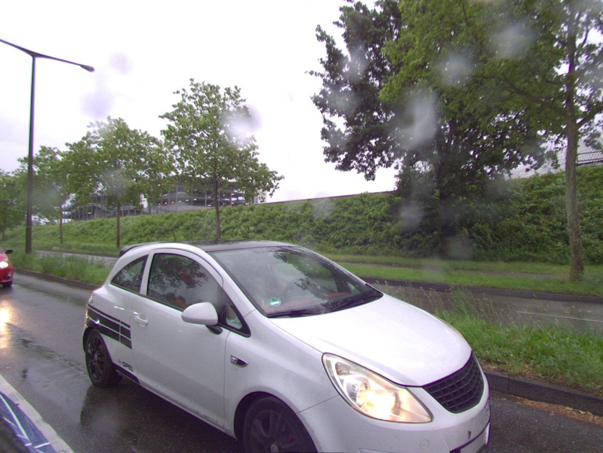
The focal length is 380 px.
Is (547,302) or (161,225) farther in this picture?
(161,225)

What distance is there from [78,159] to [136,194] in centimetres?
481

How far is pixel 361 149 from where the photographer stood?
26.0 meters

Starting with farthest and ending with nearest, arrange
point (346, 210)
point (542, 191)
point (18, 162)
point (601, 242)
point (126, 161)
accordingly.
point (18, 162) → point (346, 210) → point (126, 161) → point (542, 191) → point (601, 242)

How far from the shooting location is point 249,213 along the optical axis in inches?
1828

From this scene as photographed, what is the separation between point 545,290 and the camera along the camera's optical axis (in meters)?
10.1

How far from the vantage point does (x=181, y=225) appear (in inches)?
2180

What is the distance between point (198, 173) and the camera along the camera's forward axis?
23.0 metres

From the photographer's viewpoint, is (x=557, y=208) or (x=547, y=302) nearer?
(x=547, y=302)

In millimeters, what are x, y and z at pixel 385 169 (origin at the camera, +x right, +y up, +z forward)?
(4850, 3183, 21485)

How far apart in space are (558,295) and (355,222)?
2420 centimetres

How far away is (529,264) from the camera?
20.3 m

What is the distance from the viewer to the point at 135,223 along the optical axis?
67.8 metres

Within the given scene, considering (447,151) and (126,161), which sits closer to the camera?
(447,151)

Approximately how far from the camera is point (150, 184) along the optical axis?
33.5 meters

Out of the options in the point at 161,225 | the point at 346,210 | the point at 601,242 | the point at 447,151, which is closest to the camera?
the point at 601,242

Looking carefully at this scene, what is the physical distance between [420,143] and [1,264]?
1754cm

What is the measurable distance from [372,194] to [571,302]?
2830 centimetres

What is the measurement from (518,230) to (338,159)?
12193 millimetres

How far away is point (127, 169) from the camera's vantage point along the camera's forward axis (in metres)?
31.5

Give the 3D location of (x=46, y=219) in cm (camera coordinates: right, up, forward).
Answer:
(-3767, 107, 5635)

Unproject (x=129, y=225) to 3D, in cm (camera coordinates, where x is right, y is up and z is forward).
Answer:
(-3238, 27, 7177)

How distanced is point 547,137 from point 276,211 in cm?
3016
